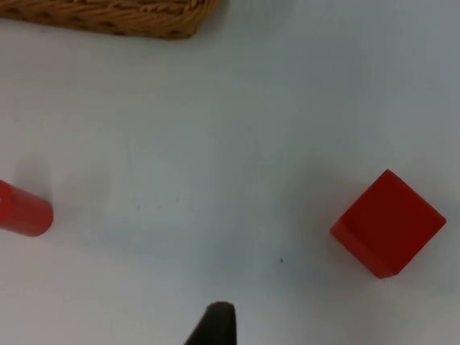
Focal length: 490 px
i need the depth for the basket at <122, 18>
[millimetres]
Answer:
~352 millimetres
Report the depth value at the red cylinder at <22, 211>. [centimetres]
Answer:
~32.5 centimetres
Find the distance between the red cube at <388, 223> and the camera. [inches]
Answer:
~12.2 inches
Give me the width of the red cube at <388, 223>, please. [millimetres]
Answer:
~61 millimetres
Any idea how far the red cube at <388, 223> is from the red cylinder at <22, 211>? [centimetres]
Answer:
~23.7 centimetres
